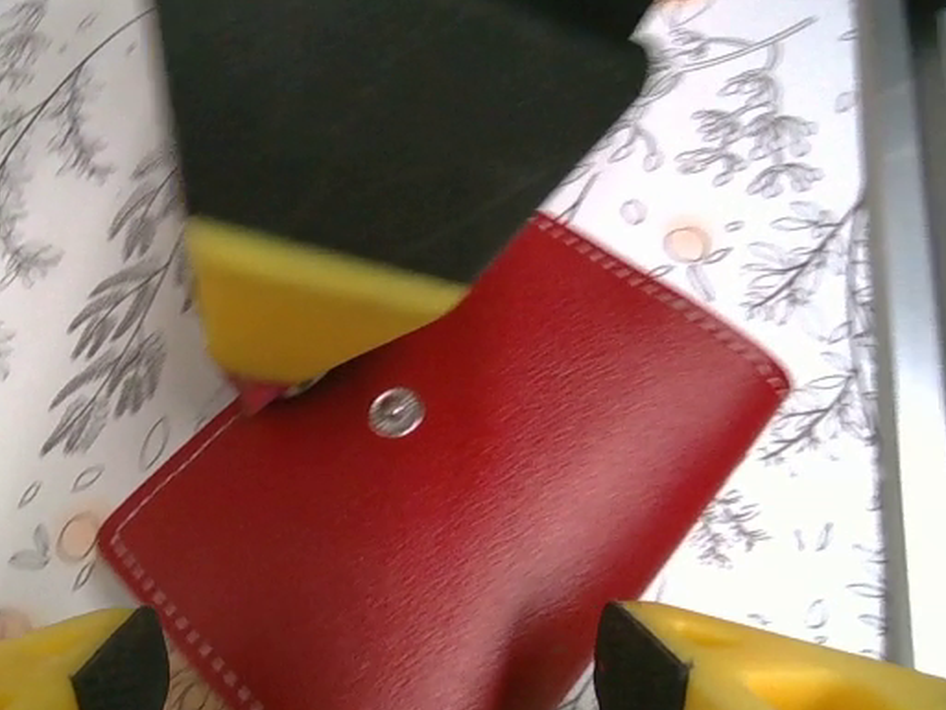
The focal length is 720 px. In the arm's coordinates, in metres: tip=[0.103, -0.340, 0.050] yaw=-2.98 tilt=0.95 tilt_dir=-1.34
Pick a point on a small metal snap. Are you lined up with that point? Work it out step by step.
Small metal snap: pixel (395, 410)
Spot straight below the gripper: (391, 653)
Error right in the image ~ 0.002 m
Error up in the image ~ 0.041 m
Image right, in the arm's axes = (cos(yaw), sin(yaw)) = (cos(-2.98), sin(-2.98)) = (-0.987, -0.161)
Image up, in the arm's axes = (-sin(yaw), cos(yaw)) = (0.161, -0.987)
Move = error right * image right + error up * image up = 0.002 * (-0.987, -0.161) + 0.041 * (0.161, -0.987) = (0.005, -0.041) m
Target = tip + move = (0.103, -0.340) + (0.005, -0.041) = (0.108, -0.381) m
Distance to move = sqrt(0.005**2 + (-0.041)**2) = 0.041 m
Lined up (within 0.02 m)? 0.041 >= 0.02, so no
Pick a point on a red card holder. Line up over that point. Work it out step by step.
Red card holder: pixel (388, 602)
Spot straight below the gripper: (391, 653)
Error right in the image ~ -0.001 m
Error up in the image ~ 0.007 m
Image right, in the arm's axes = (cos(yaw), sin(yaw)) = (cos(-2.98), sin(-2.98)) = (-0.987, -0.161)
Image up, in the arm's axes = (-sin(yaw), cos(yaw)) = (0.161, -0.987)
Move = error right * image right + error up * image up = -0.001 * (-0.987, -0.161) + 0.007 * (0.161, -0.987) = (0.002, -0.007) m
Target = tip + move = (0.103, -0.340) + (0.002, -0.007) = (0.105, -0.347) m
Distance to move = sqrt(0.002**2 + (-0.007)**2) = 0.007 m
Lined up already (within 0.02 m)? 0.007 < 0.02, so yes
